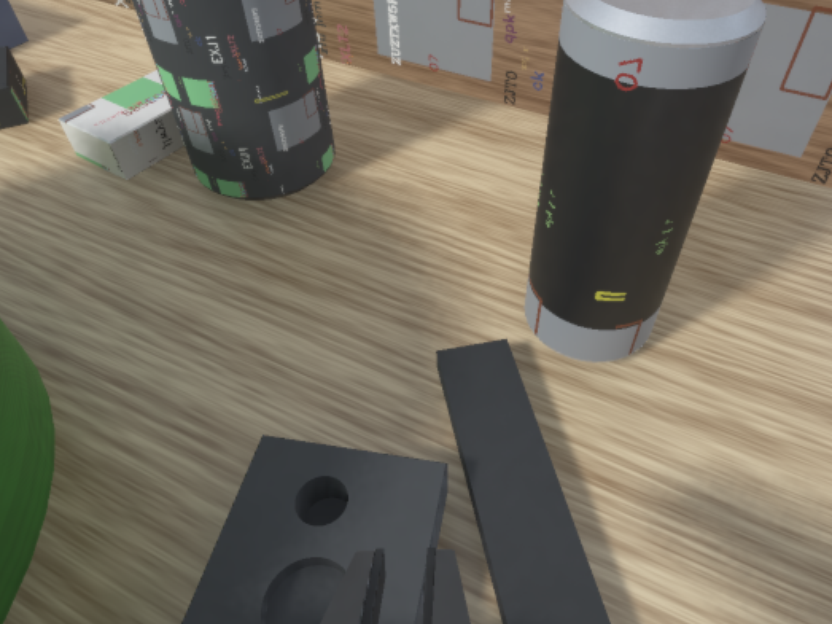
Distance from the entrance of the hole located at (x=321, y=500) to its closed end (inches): 0.6 inches
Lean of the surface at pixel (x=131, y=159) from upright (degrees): 0°
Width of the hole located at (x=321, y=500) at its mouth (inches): 0.6 inches
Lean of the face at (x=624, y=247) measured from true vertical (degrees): 0°
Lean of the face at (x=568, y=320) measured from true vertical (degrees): 0°
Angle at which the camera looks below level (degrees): 48°
